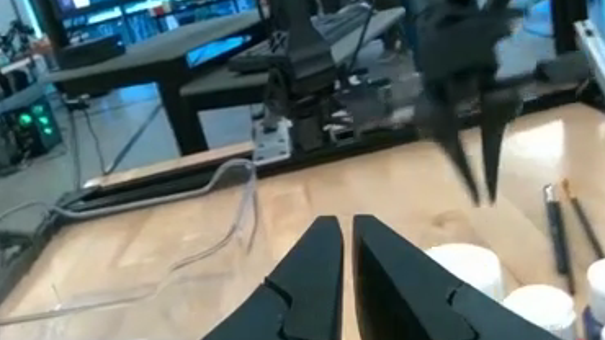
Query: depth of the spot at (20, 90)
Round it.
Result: Roughly 458 centimeters.
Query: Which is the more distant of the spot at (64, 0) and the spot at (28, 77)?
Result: The spot at (28, 77).
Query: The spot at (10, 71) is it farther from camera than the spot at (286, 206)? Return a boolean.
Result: True
